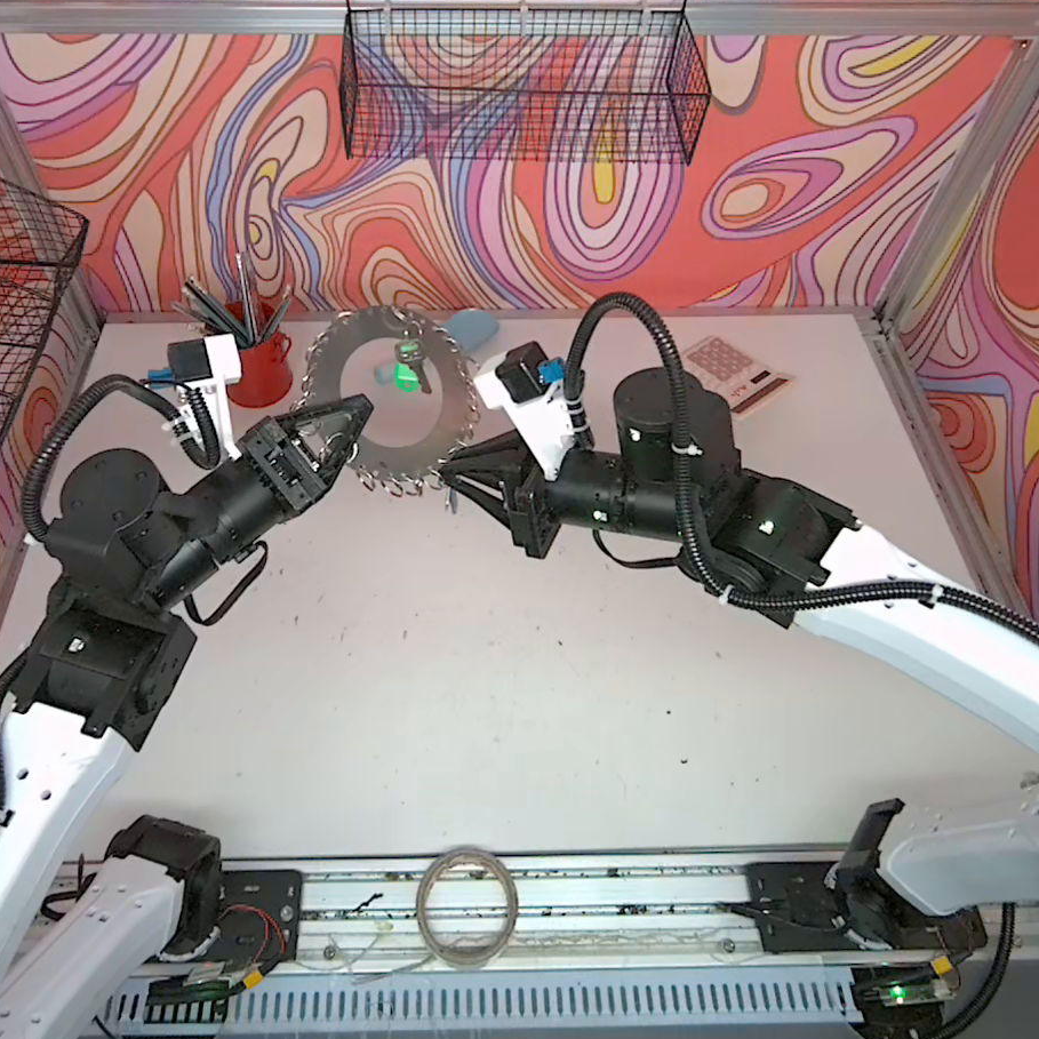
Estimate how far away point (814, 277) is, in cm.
125.8
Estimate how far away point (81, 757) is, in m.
0.461
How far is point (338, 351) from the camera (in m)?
0.645
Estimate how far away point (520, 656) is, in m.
0.918
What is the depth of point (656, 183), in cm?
113.0
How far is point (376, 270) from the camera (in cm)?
122.0
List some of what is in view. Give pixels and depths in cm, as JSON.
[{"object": "aluminium base rail", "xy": [268, 953], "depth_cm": 71.9}, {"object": "coiled clear cable", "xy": [450, 854], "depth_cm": 76.1}]
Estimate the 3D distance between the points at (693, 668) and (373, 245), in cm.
69.4
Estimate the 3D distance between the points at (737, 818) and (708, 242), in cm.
74.4
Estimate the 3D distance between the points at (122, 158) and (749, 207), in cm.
84.3
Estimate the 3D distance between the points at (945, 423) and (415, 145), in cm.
82.4
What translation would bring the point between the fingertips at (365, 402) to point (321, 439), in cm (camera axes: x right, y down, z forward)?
-3.0, 2.7, -1.8
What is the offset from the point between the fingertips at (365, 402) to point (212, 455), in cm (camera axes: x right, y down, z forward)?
-9.2, 3.4, -8.2
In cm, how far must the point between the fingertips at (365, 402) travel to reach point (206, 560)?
16.2
